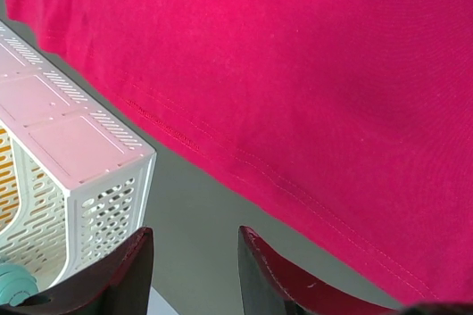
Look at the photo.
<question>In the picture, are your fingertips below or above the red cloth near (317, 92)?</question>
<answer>Below.</answer>
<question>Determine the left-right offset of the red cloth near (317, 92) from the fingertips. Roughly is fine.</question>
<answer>Right 66 mm.</answer>
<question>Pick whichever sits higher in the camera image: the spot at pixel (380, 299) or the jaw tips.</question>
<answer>The jaw tips.</answer>
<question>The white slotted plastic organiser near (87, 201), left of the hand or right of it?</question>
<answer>Left.</answer>
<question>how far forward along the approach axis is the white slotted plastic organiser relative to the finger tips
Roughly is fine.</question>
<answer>91 mm.</answer>
